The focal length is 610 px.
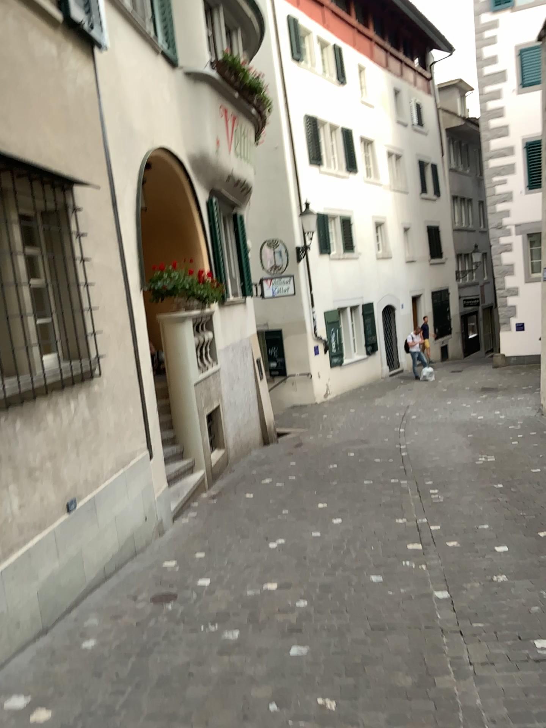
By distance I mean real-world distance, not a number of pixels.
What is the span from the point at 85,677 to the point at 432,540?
9.30 feet

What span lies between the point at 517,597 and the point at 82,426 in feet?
10.3

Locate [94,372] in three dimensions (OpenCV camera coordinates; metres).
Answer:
(-1.39, 0.08, 4.70)

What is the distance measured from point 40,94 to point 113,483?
295 cm

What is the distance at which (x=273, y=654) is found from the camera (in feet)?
10.6

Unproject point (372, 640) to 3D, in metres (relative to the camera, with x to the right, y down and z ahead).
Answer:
(0.54, 1.52, 3.34)

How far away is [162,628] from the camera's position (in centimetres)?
367

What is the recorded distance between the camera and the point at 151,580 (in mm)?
4516

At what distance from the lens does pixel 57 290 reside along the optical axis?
4.27 metres

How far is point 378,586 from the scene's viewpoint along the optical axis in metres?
4.09

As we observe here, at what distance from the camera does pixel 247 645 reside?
11.0 ft

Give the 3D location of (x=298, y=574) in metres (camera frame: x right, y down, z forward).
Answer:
(0.18, 1.53, 4.39)

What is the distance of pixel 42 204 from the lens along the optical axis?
4.21 meters

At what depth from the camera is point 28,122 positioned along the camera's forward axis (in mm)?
4145

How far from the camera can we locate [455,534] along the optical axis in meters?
4.95

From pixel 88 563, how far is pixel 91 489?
1.70 ft
